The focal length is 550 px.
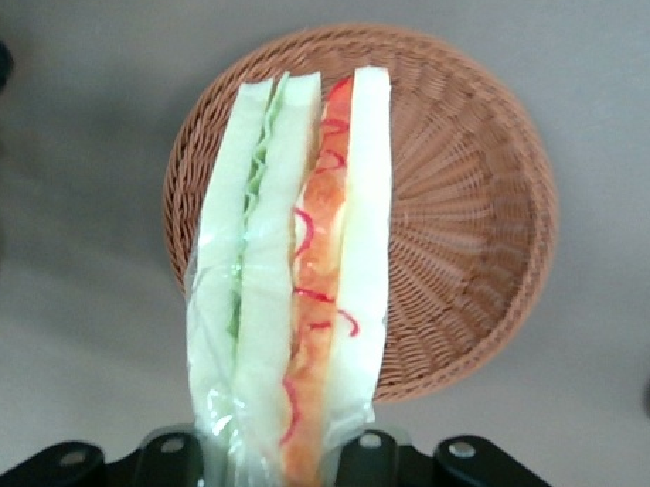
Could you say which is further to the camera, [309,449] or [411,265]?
[411,265]

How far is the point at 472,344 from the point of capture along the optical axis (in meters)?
0.432

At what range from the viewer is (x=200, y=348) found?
0.128m

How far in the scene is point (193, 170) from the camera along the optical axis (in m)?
0.421

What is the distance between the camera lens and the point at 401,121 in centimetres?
42.1

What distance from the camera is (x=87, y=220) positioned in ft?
1.634

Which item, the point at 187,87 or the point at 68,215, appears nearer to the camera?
the point at 187,87

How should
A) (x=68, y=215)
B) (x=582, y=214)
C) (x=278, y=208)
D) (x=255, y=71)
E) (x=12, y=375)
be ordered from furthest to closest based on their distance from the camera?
(x=12, y=375)
(x=68, y=215)
(x=582, y=214)
(x=255, y=71)
(x=278, y=208)

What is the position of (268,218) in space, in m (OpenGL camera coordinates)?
(-0.014, 0.006, -0.137)

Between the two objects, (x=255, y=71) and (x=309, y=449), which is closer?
(x=309, y=449)

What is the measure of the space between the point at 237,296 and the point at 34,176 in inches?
17.19

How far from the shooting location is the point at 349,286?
128mm

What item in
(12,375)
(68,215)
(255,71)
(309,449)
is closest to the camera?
(309,449)

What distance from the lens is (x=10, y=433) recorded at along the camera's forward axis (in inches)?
23.01

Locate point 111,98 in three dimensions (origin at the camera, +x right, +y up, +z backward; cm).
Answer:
(-17.8, 12.1, -46.0)

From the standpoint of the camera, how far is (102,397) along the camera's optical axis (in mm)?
556

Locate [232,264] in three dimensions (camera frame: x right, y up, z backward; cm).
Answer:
(-2.2, -0.5, -13.4)

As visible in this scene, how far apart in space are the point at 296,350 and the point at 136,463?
3.8cm

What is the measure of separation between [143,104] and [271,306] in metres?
0.382

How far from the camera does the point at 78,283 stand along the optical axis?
1.704ft

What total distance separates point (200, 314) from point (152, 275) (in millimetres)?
397

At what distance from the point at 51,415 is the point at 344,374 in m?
0.547

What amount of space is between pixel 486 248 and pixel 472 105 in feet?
0.392
